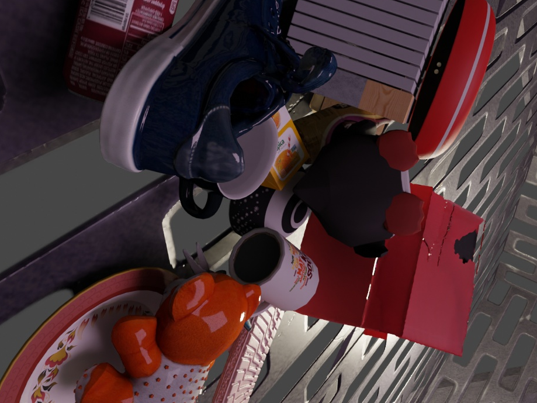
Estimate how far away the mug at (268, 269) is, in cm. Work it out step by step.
Opposite edges: (238, 240), (311, 298)
Physical size: about 11.2 cm
Size in the image = sqrt((311 - 238)^2 + (298 - 240)^2) = 93 px
Focal length: about 540 px
Distance from the camera = focal length * physical size / size in the image = 540 * 11.2 / 93 = 65.0 cm
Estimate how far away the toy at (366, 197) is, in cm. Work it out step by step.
Opposite edges: (364, 120), (364, 257)
Physical size: about 17.1 cm
Size in the image = 257 - 120 = 137 px
Distance from the camera = focal length * physical size / size in the image = 540 * 17.1 / 137 = 67.4 cm
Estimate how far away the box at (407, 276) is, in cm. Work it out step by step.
Opposite edges: (301, 242), (474, 281)
Physical size: about 25.0 cm
Size in the image = sqrt((474 - 301)^2 + (281 - 242)^2) = 177 px
Distance from the camera = focal length * physical size / size in the image = 540 * 25.0 / 177 = 76.3 cm
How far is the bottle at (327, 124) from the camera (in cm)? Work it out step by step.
Opposite edges: (305, 163), (387, 119)
Physical size: about 12.2 cm
Size in the image = sqrt((387 - 305)^2 + (163 - 119)^2) = 93 px
Distance from the camera = focal length * physical size / size in the image = 540 * 12.2 / 93 = 70.8 cm
